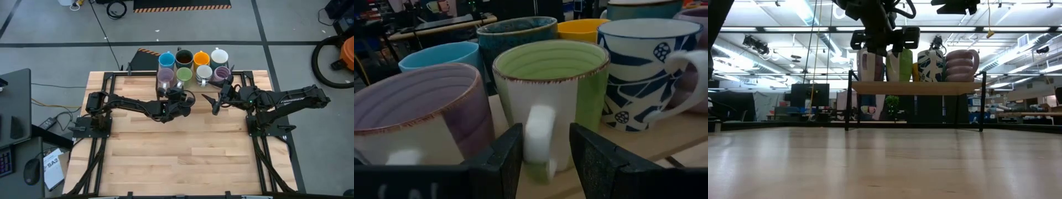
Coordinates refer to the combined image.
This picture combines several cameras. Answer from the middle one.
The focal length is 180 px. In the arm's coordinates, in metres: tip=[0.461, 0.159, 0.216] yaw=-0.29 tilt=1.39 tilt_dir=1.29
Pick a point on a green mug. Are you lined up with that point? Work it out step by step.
Green mug: at (553, 94)
Where the gripper would land, going straight down: (548, 132)
Error right in the picture ≈ 0.005 m
Error up in the picture ≈ 0.017 m
Picture right, in the arm's axes = (cos(yaw), sin(yaw)) = (cos(-0.29), sin(-0.29)) = (0.958, -0.286)
Picture up, in the arm's axes = (-sin(yaw), cos(yaw)) = (0.286, 0.958)
Move = error right × picture right + error up × picture up = 0.005 × (0.958, -0.286) + 0.017 × (0.286, 0.958) = (0.010, 0.015) m
Goal = tip + move = (0.461, 0.159) + (0.010, 0.015) = (0.471, 0.174) m
Length of the move = √(0.010² + 0.015²) = 0.018 m
Lined up (within 0.02 m)? 0.018 < 0.02, so yes
